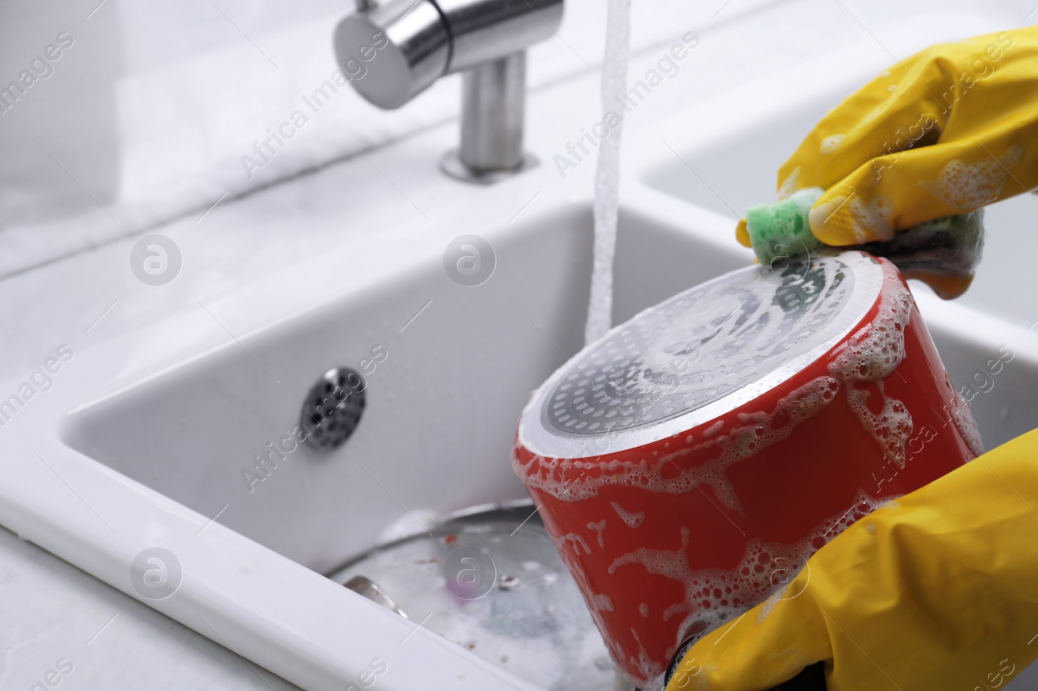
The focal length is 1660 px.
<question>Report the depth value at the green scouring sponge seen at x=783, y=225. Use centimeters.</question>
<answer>74.6 centimeters.</answer>
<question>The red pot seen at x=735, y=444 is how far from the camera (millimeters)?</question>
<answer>638 millimeters.</answer>
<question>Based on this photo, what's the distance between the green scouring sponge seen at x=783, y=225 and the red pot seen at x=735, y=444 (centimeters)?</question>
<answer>14.8 centimeters.</answer>
